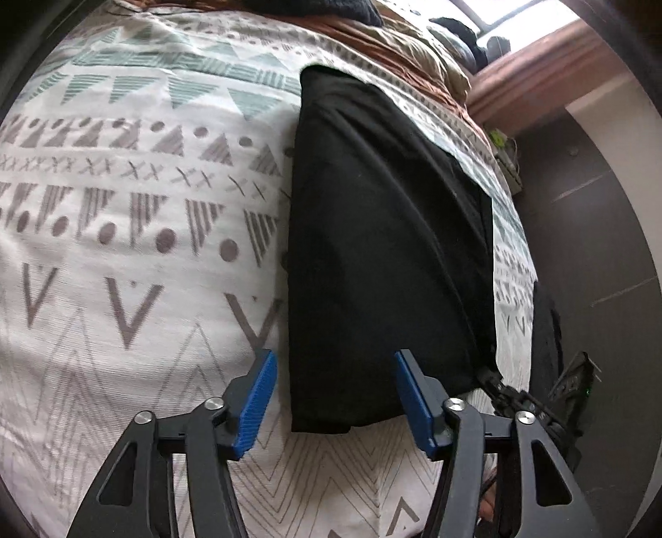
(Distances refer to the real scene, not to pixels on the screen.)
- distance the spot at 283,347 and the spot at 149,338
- They're about 85 mm apart.
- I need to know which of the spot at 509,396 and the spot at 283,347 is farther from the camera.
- The spot at 509,396 is further.
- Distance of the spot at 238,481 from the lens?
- The camera is 113 mm from the spot at 238,481.
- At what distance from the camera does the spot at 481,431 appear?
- I'd say 61 mm.
